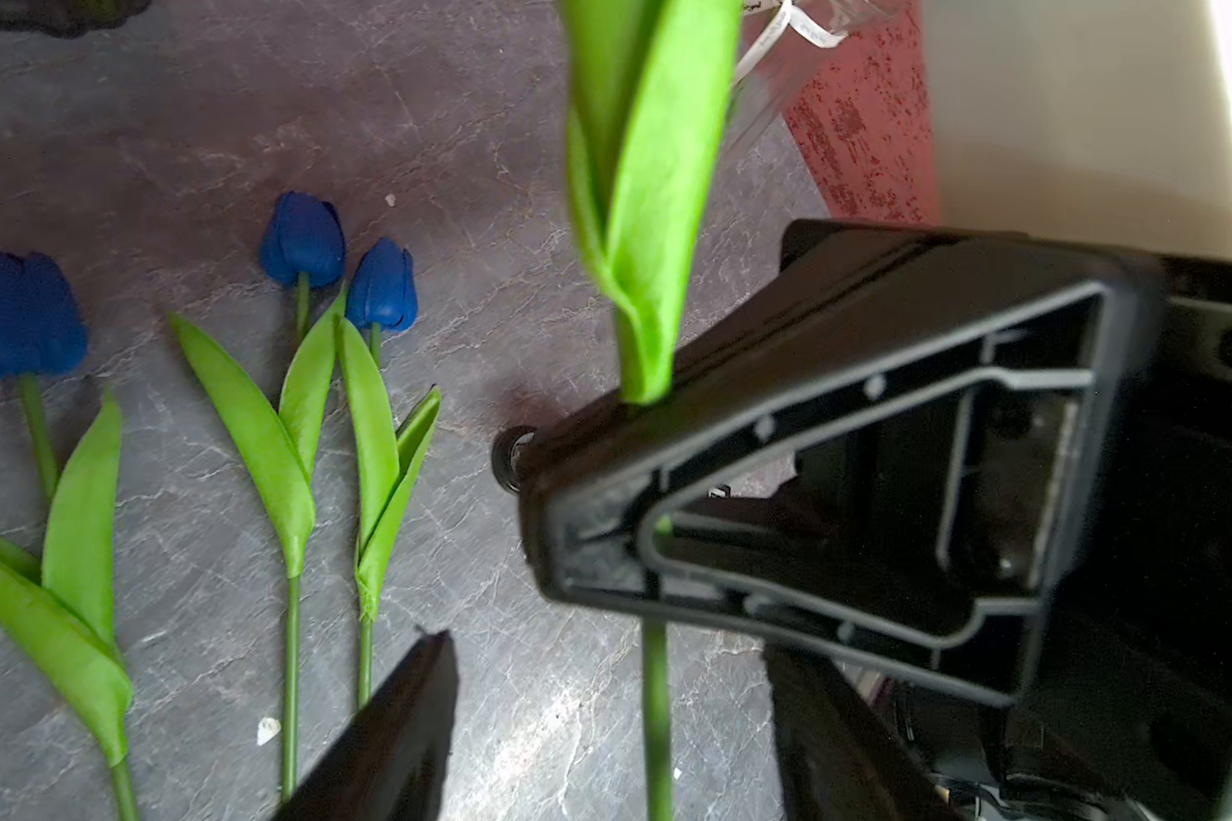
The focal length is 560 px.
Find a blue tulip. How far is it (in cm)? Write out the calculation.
Pixel: (12, 323)
Edges: (16, 257), (16, 375)
Size in the image = 375 − 257 = 118 px
Actual size ≈ 4.0 cm
Depth = focal length × actual size / size in the image = 560 × 4.0 / 118 = 19.0 cm
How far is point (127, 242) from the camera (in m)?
0.24
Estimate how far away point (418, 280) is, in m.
0.31
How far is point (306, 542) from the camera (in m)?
0.25
